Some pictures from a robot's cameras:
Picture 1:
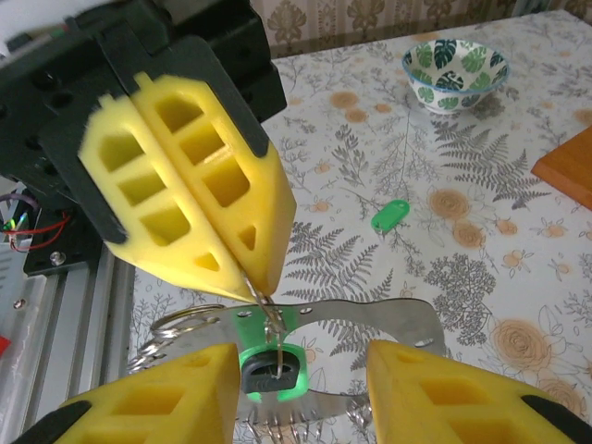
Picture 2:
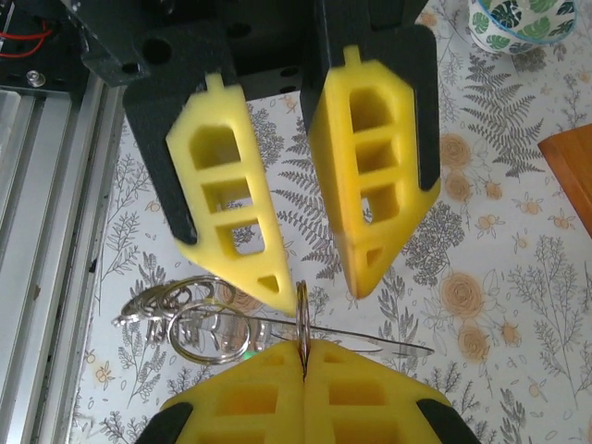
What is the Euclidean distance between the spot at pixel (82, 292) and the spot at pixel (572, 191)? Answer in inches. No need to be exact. 18 in
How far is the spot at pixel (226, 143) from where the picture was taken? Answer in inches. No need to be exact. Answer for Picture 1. 4 in
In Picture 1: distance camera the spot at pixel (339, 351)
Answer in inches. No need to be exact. 11 in
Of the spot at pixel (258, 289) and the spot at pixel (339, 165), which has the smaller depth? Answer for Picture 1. The spot at pixel (258, 289)
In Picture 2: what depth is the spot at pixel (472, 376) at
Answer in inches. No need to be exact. 12 in
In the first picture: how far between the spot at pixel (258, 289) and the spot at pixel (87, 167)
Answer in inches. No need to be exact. 2 in
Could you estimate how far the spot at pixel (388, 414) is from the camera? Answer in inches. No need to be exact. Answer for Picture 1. 3 in
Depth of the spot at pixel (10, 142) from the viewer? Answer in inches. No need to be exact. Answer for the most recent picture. 12 in
